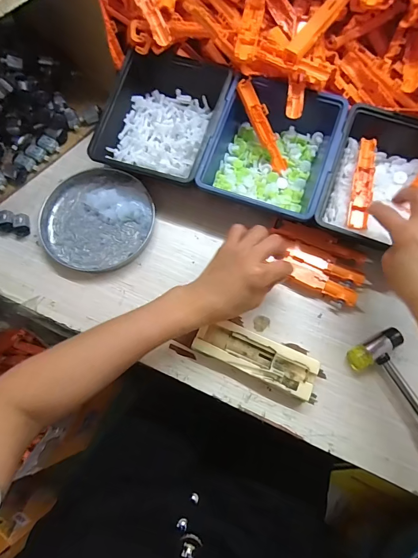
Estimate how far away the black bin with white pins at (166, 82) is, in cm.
44.1
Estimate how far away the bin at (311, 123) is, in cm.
42.0
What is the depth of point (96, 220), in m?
0.430
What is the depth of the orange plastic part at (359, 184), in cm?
41.5
